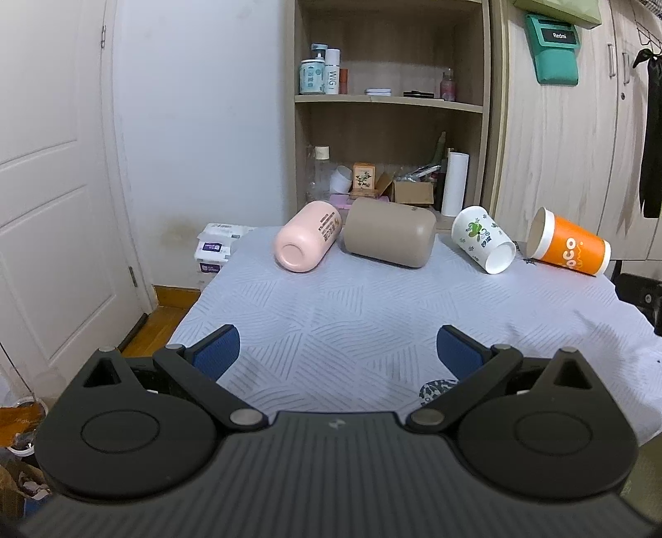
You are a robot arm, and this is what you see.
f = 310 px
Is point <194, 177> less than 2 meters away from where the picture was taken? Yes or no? yes
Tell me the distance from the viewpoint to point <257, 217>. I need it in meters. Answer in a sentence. The camera is separated from point <257, 217> by 1.19 meters.
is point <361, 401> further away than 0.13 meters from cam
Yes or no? yes
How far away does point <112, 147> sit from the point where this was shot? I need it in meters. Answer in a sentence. The depth of point <112, 147> is 0.99 meters.
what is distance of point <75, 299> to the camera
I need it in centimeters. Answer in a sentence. The distance between the lens and point <75, 299> is 85 centimeters.
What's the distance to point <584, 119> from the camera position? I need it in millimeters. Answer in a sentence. The range from the camera to point <584, 119> is 530 millimeters.
